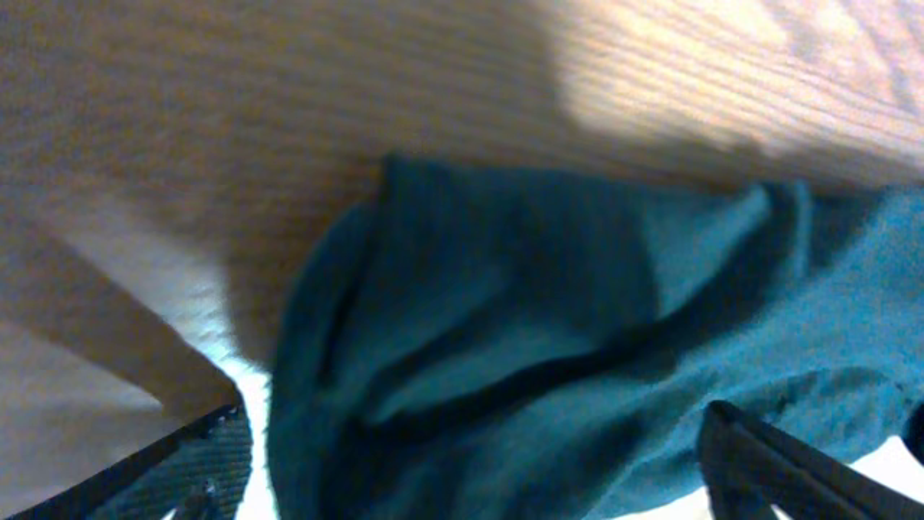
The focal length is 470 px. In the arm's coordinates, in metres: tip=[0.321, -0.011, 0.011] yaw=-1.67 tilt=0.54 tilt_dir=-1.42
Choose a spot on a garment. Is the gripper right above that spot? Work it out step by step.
Garment: at (534, 309)
Where the gripper would land: (427, 387)
Gap right in the picture ≈ 0.029 m
Gap up in the picture ≈ 0.014 m
Picture right, in the arm's axes = (cos(yaw), sin(yaw)) = (cos(-1.67), sin(-1.67)) = (-0.099, -0.995)
Picture up, in the arm's axes = (-sin(yaw), cos(yaw)) = (0.995, -0.099)
Move = gap right × picture right + gap up × picture up = 0.029 × (-0.099, -0.995) + 0.014 × (0.995, -0.099) = (0.011, -0.030) m
Goal = tip + move = (0.321, -0.011) + (0.011, -0.030) = (0.332, -0.041) m
Length of the move = √(0.011² + (-0.030)²) = 0.032 m
Lined up (within 0.02 m)? 0.032 ≥ 0.02, so no
